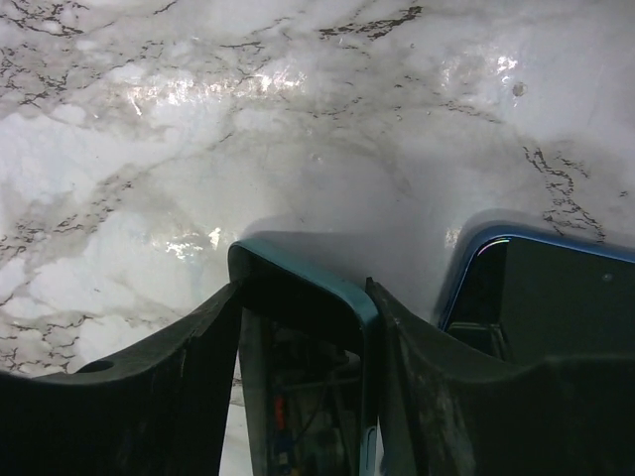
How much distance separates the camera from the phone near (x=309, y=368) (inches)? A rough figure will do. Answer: 6in
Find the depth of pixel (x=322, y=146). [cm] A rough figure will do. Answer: 13cm
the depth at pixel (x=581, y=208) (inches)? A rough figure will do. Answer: 5in
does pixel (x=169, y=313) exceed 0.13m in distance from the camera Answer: Yes
